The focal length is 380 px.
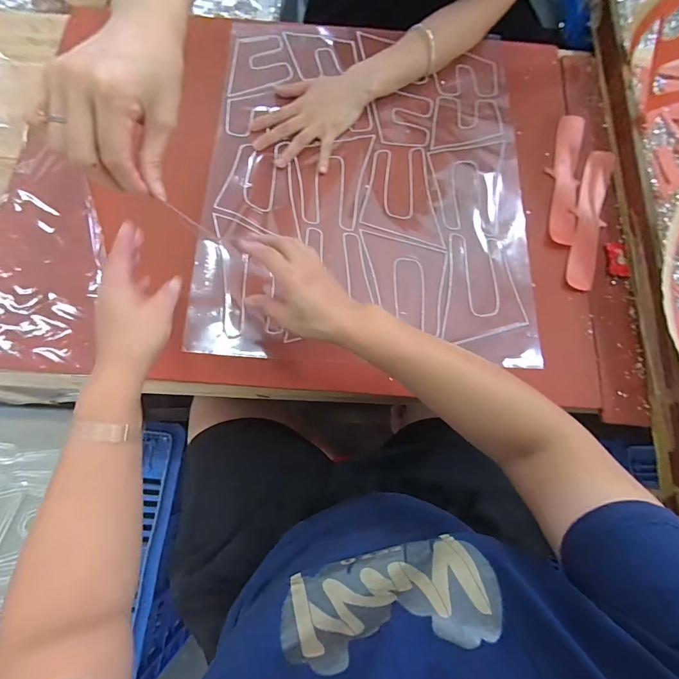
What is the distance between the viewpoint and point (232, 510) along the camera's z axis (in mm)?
514

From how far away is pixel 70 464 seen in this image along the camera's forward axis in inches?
11.73

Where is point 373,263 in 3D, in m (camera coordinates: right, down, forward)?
(0.045, -0.101, 0.507)

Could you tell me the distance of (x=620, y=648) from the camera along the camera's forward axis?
0.196 meters

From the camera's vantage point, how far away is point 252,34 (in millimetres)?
614

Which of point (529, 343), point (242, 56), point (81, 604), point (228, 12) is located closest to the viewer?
point (81, 604)

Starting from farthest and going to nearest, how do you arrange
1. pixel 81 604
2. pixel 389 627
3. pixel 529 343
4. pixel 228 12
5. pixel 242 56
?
pixel 228 12 > pixel 242 56 > pixel 529 343 > pixel 81 604 > pixel 389 627

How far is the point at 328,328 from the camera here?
0.364m

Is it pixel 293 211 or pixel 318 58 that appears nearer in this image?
pixel 293 211

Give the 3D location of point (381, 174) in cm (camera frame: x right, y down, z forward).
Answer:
(6.0, -23.7, 54.8)

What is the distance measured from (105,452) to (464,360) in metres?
0.313

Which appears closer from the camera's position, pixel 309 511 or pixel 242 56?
pixel 309 511

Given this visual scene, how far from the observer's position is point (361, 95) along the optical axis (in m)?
0.540

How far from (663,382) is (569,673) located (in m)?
0.387

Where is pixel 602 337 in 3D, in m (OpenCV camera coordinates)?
(0.338, -0.002, 0.488)

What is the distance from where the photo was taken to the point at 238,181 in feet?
1.710

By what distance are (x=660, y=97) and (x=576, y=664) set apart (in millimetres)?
667

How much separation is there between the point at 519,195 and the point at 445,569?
0.491 m

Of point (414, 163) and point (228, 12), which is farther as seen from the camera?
point (228, 12)

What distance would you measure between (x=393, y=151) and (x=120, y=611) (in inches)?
23.88

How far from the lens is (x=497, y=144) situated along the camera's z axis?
573 millimetres

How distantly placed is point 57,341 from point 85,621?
316mm

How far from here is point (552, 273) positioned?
1.688ft
